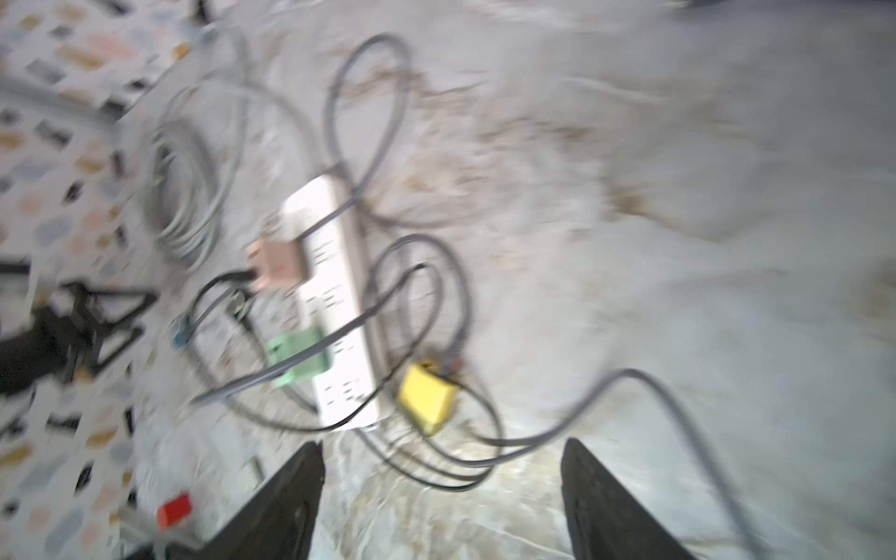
Is the white power strip aligned with the gripper's pointing axis to within 2 inches? Format: JSON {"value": false}
Is the gripper to the left or right of the yellow charger in the image? Format: JSON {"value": "right"}
In image coordinates, must the white power strip move up or down to reach the yellow charger? Format: JSON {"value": "down"}
Will moving the gripper forward by 12 inches overshoot the white power strip at the fingertips? Format: JSON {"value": true}
